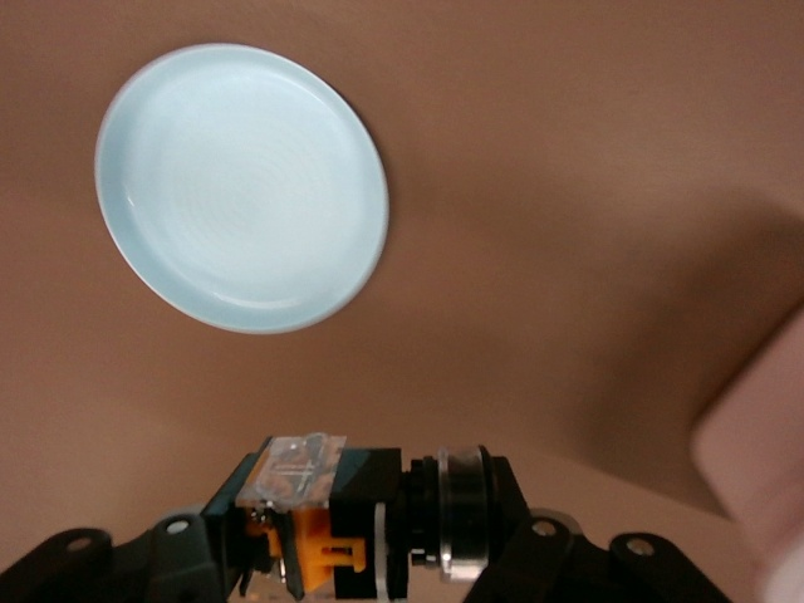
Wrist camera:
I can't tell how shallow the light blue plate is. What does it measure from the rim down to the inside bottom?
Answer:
~0.7 inches
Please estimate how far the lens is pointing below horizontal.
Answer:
~66°
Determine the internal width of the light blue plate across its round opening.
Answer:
~7.0 inches
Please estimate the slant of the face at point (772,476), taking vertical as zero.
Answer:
~10°
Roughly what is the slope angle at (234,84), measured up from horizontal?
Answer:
~12°
